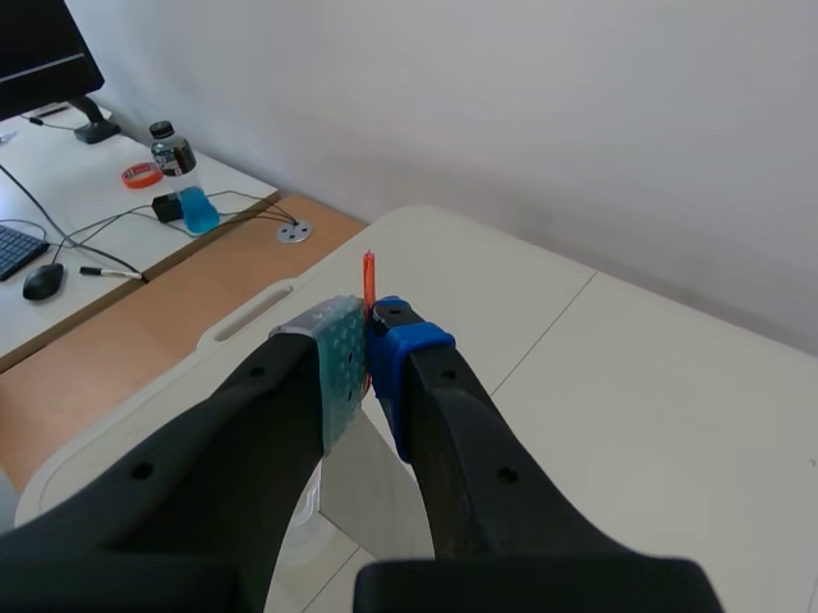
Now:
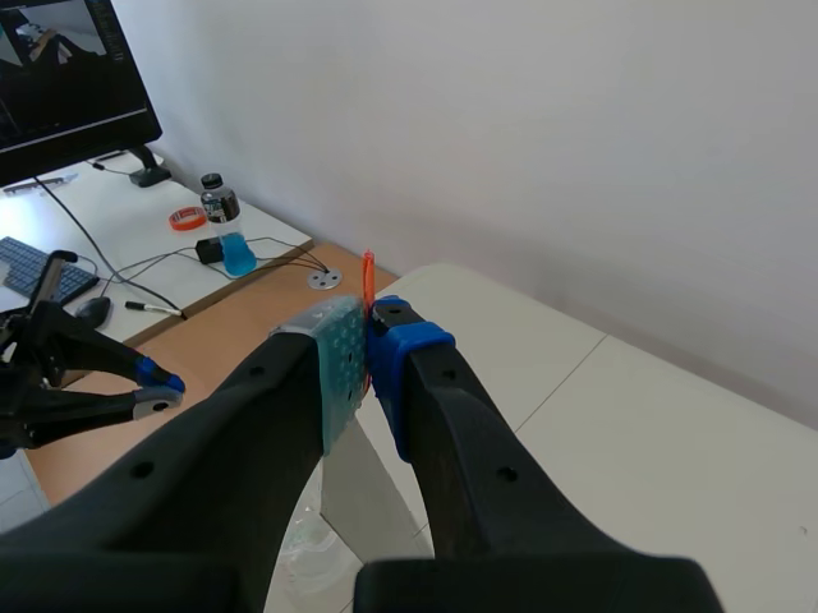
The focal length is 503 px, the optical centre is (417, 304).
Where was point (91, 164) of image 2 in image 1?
[27, 118]
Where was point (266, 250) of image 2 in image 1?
[229, 205]
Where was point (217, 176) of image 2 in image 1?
[167, 124]
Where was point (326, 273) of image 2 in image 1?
[295, 226]
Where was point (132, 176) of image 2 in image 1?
[77, 132]
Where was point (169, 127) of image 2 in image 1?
[112, 76]
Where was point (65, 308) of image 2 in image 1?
[14, 277]
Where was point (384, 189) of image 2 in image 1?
[350, 130]
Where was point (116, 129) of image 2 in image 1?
[52, 79]
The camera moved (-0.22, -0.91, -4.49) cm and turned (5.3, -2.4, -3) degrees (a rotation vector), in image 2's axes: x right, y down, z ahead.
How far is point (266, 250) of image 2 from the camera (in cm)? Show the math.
Same point in image 1: (229, 205)
Lens distortion: small
Without the rotation = (229, 205) rotated by (-5.3, 2.4, 3) degrees = (259, 245)
Shift in x = 259 - 266 = -7 px, too small to triangulate
Estimated depth ~ 117.2 cm
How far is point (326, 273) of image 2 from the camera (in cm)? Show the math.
Same point in image 1: (295, 226)
Lens distortion: small
Without the rotation = (295, 226) rotated by (-5.3, 2.4, 3) degrees = (321, 268)
Shift in x = 321 - 326 = -5 px, too small to triangulate
Estimated depth ~ 109.9 cm
